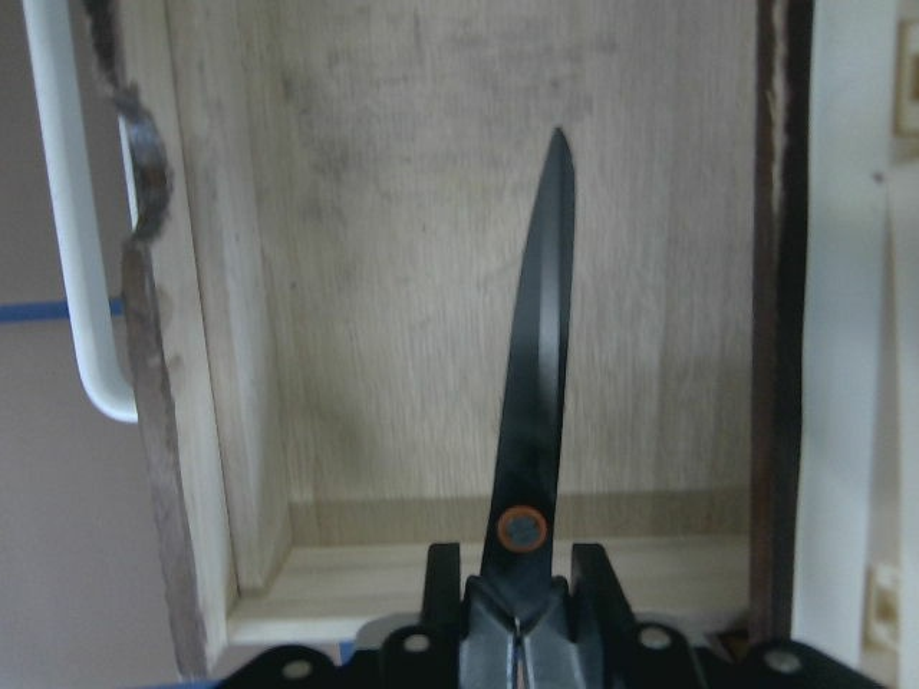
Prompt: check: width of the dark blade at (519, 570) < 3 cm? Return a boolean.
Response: True

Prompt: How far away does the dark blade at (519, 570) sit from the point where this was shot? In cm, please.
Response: Roughly 14.4 cm

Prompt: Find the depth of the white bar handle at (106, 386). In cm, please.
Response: Roughly 23.3 cm

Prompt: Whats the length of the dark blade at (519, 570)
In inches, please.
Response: Roughly 3.9 in

